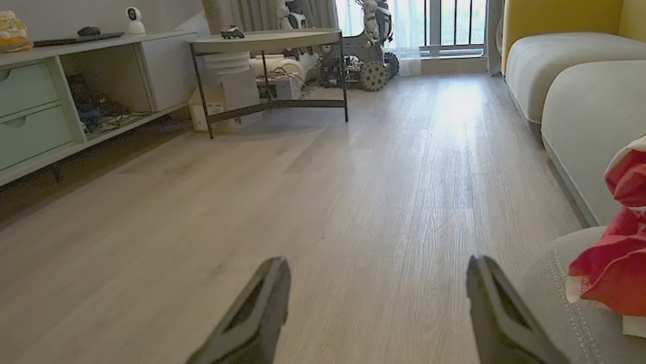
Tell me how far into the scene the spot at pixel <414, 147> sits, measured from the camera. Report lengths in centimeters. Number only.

196.1

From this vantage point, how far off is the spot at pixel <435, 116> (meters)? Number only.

2.417

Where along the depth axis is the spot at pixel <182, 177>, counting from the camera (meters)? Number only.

1.914

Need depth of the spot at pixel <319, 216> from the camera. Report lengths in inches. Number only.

55.8

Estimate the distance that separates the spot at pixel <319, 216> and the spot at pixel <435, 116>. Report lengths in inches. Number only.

50.0

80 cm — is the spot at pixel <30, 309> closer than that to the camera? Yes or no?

No

